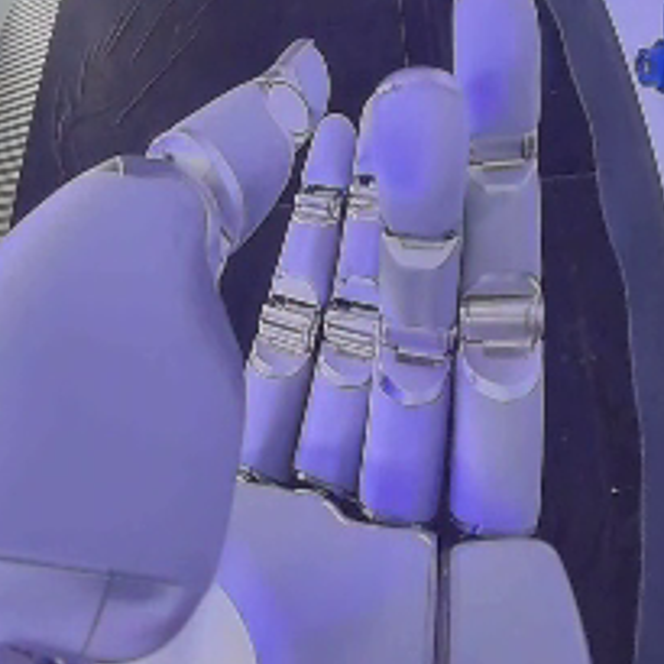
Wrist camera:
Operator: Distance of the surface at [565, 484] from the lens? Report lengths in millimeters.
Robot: 648
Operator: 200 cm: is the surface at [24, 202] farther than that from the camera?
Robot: No
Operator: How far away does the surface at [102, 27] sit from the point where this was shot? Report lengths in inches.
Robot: 39.0
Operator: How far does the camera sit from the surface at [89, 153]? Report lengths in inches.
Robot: 34.9
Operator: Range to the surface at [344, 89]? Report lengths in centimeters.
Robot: 79.6
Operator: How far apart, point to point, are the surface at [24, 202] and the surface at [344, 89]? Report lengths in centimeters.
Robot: 81.5
